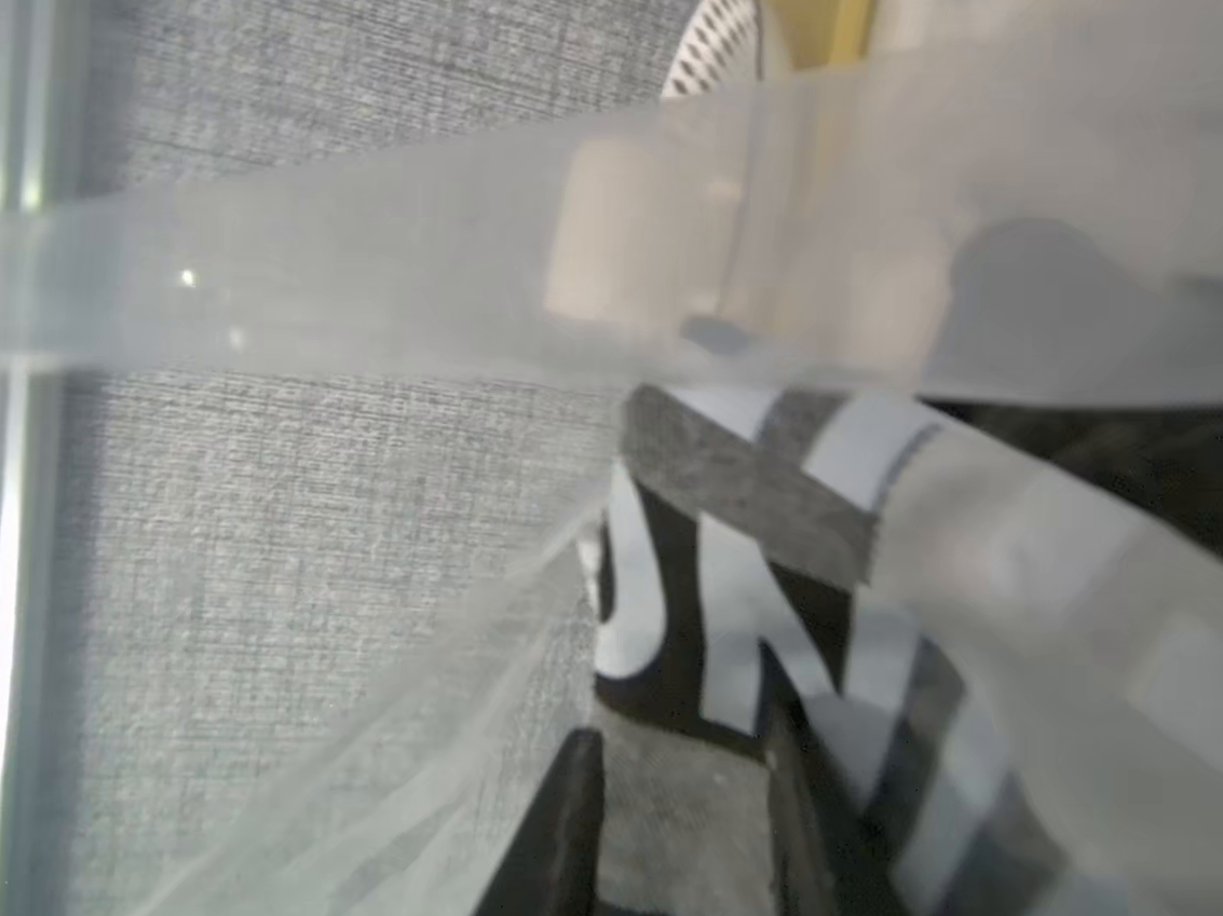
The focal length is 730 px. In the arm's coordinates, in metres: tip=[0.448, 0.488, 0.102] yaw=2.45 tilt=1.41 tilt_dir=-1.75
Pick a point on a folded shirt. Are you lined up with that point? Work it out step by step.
Folded shirt: at (721, 631)
Spot straight below the gripper: (735, 779)
Gap right in the picture: about 0.011 m
Gap up in the picture: about 0.015 m
Picture right, in the arm's axes = (cos(yaw), sin(yaw)) = (cos(2.45), sin(2.45)) = (-0.770, 0.638)
Picture up, in the arm's axes = (-sin(yaw), cos(yaw)) = (-0.638, -0.770)
Move = gap right * picture right + gap up * picture up = 0.011 * (-0.770, 0.638) + 0.015 * (-0.638, -0.770) = (-0.018, -0.005) m
Goal = tip + move = (0.448, 0.488) + (-0.018, -0.005) = (0.430, 0.483) m
Length of the move = sqrt((-0.018)^2 + (-0.005)^2) = 0.019 m
Lined up (within 0.02 m)? 0.019 < 0.02, so yes
